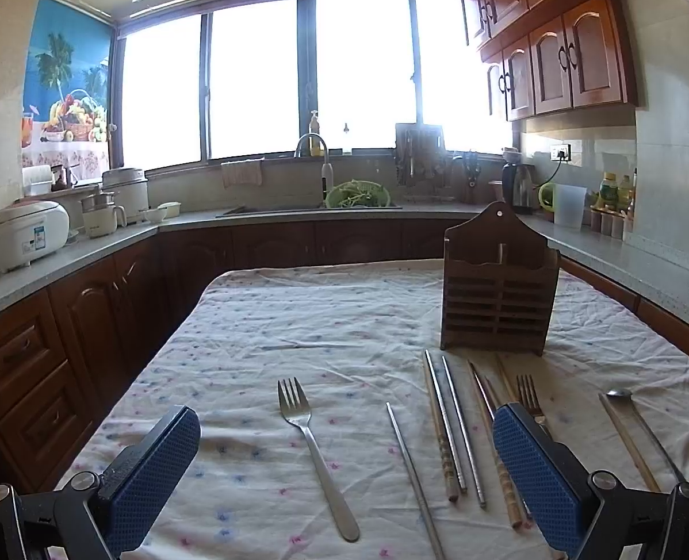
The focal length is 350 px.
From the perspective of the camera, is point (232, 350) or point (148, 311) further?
point (148, 311)

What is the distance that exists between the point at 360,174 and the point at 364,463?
5.909ft

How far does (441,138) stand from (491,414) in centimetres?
170.9

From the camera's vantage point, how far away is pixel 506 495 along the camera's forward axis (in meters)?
0.21

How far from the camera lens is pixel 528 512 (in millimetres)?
191

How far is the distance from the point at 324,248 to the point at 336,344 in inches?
40.61

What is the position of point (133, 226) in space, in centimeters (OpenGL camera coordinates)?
(-100.4, 27.1, -146.9)

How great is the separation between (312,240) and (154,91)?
1657 millimetres

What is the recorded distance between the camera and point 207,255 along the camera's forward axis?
4.814 ft

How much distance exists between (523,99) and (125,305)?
1966mm

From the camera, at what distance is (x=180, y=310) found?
153.4 centimetres

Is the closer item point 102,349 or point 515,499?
point 515,499

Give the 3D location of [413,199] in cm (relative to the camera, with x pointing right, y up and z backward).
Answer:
(36.0, 42.4, -180.2)

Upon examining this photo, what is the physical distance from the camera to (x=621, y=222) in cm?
93.5

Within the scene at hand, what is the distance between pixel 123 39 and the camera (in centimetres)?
172.0

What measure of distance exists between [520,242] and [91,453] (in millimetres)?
556

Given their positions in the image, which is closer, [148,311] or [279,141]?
[148,311]

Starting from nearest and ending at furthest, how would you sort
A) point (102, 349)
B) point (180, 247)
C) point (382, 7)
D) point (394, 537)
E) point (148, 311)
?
point (394, 537) < point (102, 349) < point (148, 311) < point (180, 247) < point (382, 7)

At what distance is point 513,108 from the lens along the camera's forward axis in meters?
1.52

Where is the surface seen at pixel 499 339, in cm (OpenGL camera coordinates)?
(19.9, -7.4, -42.0)

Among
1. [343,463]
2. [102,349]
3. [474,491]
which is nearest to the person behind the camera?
[474,491]

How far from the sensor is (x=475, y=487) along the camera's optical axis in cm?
22.4

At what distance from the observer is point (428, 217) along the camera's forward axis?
4.684 ft
